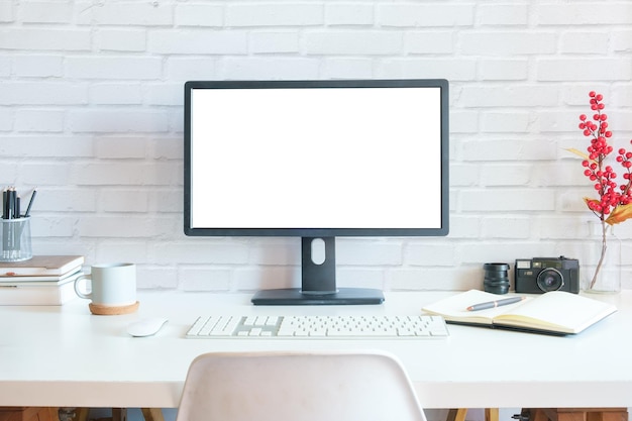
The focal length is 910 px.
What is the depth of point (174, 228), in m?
1.84
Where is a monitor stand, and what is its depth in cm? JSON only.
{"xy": [318, 281], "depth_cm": 174.0}
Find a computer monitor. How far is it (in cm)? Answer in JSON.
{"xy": [317, 169], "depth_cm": 169.7}
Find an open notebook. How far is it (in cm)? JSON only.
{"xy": [525, 312], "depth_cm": 151.5}
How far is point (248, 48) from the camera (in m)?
1.82
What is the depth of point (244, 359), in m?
1.20
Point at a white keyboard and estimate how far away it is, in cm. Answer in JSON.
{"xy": [319, 327], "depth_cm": 147.6}
